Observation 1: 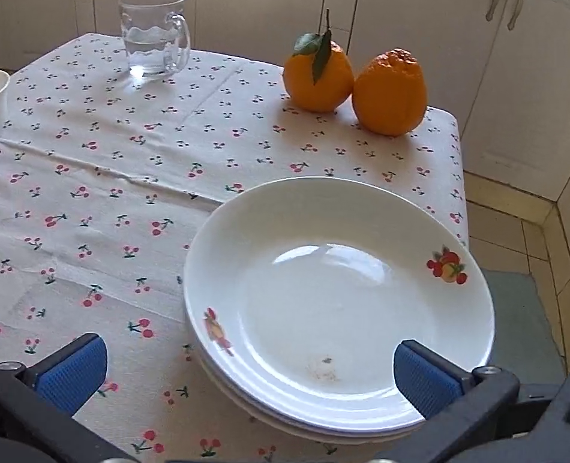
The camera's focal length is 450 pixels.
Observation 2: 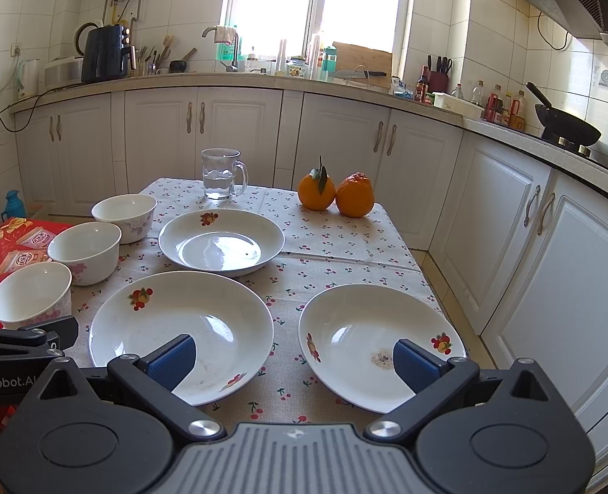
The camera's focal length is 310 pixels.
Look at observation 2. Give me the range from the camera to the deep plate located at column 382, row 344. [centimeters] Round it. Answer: 32
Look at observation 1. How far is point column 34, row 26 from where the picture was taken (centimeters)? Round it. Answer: 132
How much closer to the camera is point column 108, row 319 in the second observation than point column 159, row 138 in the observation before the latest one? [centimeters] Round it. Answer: 15
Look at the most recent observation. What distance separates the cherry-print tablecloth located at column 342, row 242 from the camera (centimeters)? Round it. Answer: 53
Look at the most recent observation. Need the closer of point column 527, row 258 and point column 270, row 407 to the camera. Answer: point column 270, row 407
